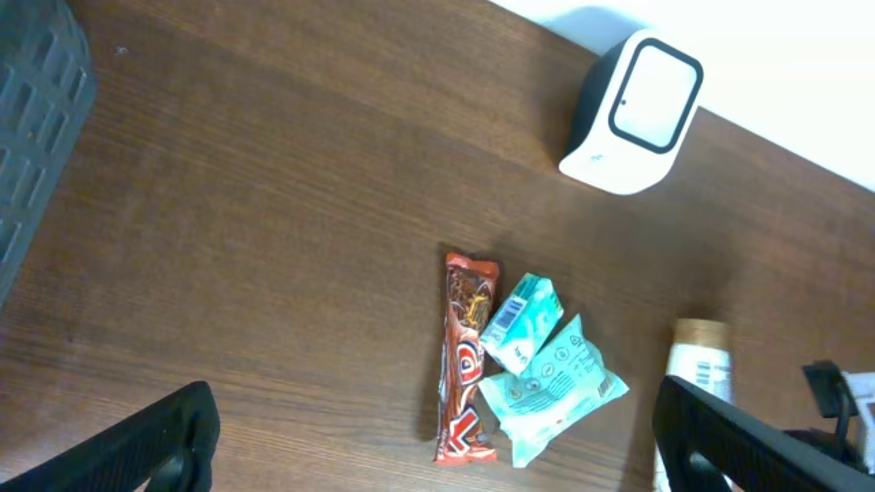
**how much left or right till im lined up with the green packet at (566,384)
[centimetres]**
Right: 11.0cm

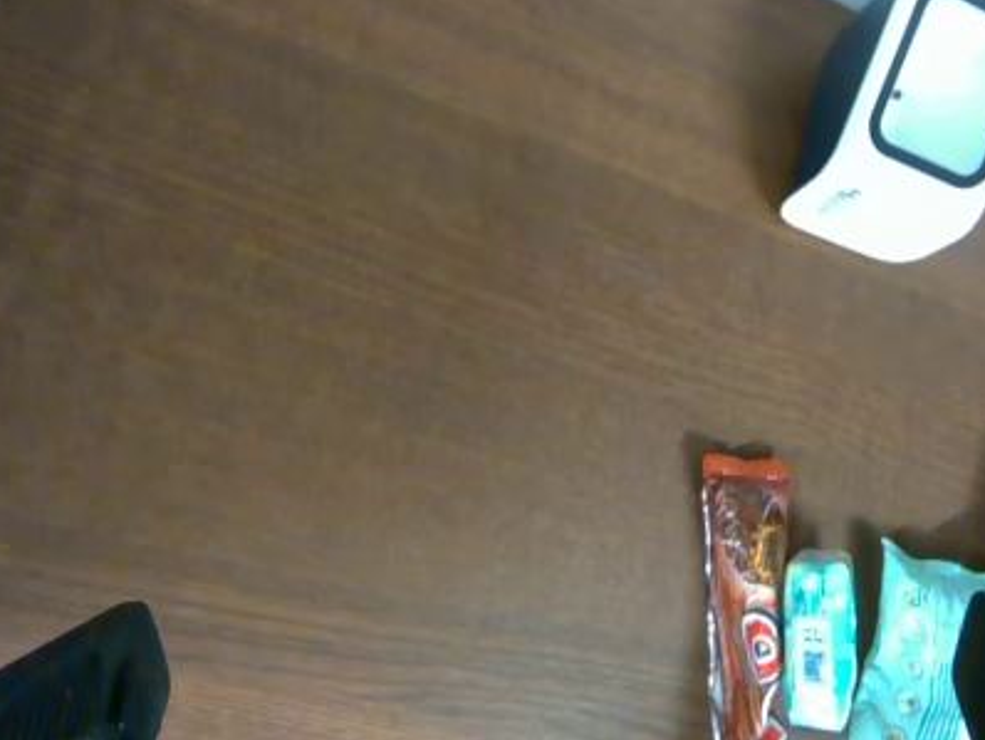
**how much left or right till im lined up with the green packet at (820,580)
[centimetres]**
Right: 12.3cm

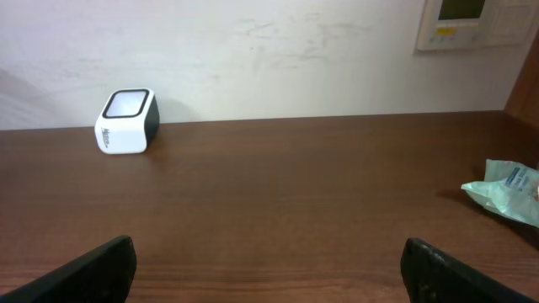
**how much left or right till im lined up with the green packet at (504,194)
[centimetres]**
Right: 28.2cm

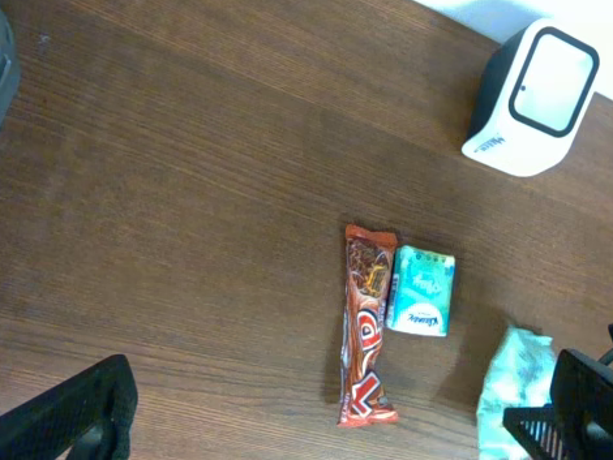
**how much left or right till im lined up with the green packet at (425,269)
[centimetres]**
Right: 7.1cm

